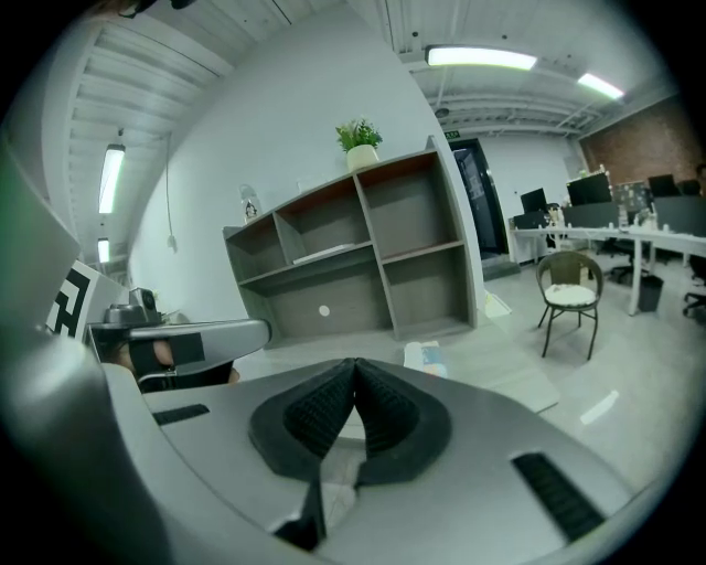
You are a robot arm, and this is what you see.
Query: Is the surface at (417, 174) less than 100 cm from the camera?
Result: yes
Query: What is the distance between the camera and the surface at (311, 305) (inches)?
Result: about 27.9 in
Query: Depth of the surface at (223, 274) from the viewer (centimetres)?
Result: about 84.3 cm
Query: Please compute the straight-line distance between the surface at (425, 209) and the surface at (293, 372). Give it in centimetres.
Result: about 58.8 cm
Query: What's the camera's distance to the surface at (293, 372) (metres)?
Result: about 0.084 m
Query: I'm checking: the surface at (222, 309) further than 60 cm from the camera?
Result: yes
